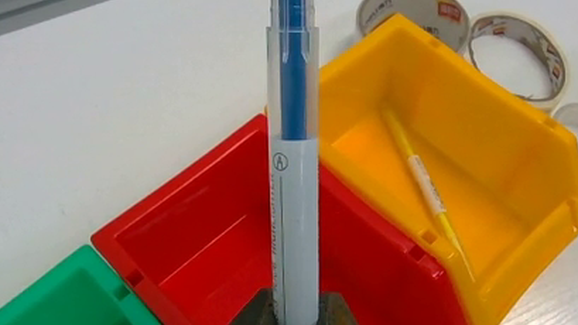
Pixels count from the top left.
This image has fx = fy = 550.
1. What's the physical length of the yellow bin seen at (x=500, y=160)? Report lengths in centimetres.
Estimated 17.9 centimetres.
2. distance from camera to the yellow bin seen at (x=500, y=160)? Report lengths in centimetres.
It's 35.6 centimetres away.
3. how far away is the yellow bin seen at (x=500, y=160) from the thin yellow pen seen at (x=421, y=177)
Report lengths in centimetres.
Around 5.4 centimetres, point to point.
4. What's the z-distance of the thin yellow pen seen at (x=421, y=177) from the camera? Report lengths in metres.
About 0.382 metres from the camera.
